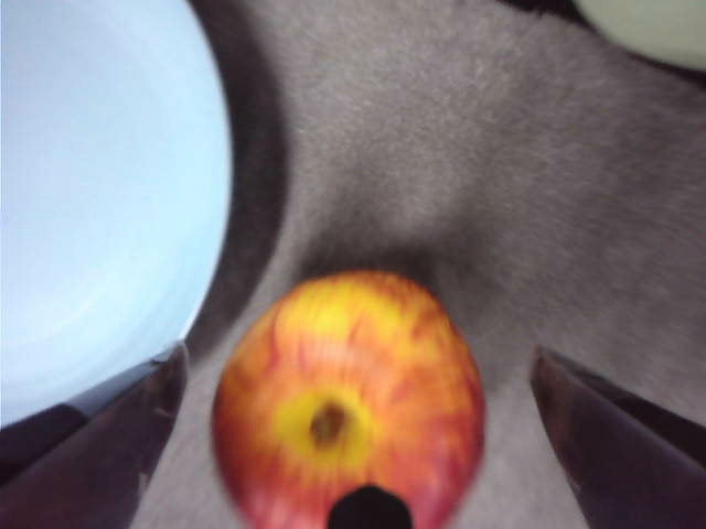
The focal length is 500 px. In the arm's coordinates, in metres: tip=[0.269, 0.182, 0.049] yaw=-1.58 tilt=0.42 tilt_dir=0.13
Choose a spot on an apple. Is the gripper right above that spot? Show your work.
Apple: pixel (348, 386)
Spot straight below the gripper: (361, 358)
Offset right in the image ≈ -0.002 m
Offset up in the image ≈ -0.003 m
Image right, in the arm's axes = (cos(yaw), sin(yaw)) = (cos(-1.58), sin(-1.58)) = (-0.009, -1.000)
Image up, in the arm's axes = (-sin(yaw), cos(yaw)) = (1.000, -0.009)
Move = offset right × image right + offset up × image up = -0.002 × (-0.009, -1.000) + (-0.003) × (1.000, -0.009) = (-0.003, 0.002) m
Goal = tip + move = (0.269, 0.182) + (-0.003, 0.002) = (0.266, 0.184) m
Distance to move = √((-0.003)² + 0.002²) = 0.004 m
Lined up (within 0.02 m)? 0.004 < 0.02, so yes
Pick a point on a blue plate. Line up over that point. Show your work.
Blue plate: pixel (89, 198)
Spot straight below the gripper: (361, 358)
Offset right in the image ≈ -0.097 m
Offset up in the image ≈ 0.048 m
Image right, in the arm's axes = (cos(yaw), sin(yaw)) = (cos(-1.58), sin(-1.58)) = (-0.009, -1.000)
Image up, in the arm's axes = (-sin(yaw), cos(yaw)) = (1.000, -0.009)
Move = offset right × image right + offset up × image up = -0.097 × (-0.009, -1.000) + 0.048 × (1.000, -0.009) = (0.049, 0.097) m
Goal = tip + move = (0.269, 0.182) + (0.049, 0.097) = (0.318, 0.279) m
Distance to move = √(0.049² + 0.097²) = 0.109 m
Lined up to begin with (within 0.02 m)? 0.109 ≥ 0.02, so no
